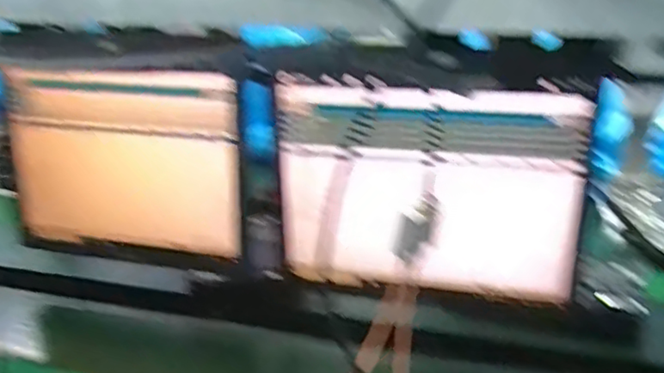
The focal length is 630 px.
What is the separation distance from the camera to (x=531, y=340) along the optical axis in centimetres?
83.3

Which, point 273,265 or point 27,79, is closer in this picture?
point 27,79

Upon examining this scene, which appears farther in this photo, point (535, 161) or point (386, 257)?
point (386, 257)

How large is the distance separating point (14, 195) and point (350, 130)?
2.521 feet

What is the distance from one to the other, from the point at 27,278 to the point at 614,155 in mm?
1034

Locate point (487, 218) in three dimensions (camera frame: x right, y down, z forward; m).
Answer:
(0.177, 0.037, 0.722)

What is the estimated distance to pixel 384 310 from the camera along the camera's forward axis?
2.724 ft

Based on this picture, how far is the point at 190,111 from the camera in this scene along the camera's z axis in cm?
80.7

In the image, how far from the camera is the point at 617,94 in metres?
1.163

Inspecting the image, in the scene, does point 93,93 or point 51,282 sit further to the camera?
point 51,282

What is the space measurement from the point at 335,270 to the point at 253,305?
12.6 centimetres

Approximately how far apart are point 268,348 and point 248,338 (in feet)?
0.099

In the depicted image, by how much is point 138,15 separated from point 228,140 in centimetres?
26.9

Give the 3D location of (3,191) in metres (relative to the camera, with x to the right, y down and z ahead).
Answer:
(-0.616, 0.009, 1.185)

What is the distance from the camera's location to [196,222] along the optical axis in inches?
47.74

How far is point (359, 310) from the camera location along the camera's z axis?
83.9 centimetres

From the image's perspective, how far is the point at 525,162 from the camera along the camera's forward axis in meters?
0.696

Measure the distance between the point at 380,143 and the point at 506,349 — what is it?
0.334 m

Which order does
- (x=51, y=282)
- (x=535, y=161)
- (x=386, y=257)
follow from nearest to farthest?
(x=535, y=161) → (x=386, y=257) → (x=51, y=282)

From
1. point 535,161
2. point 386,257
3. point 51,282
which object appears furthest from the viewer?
point 51,282

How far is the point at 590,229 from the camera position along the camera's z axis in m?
1.254

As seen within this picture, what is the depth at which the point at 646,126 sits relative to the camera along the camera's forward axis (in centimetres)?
118.4

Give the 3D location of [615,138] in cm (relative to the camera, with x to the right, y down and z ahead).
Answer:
(53.6, -9.0, 119.7)
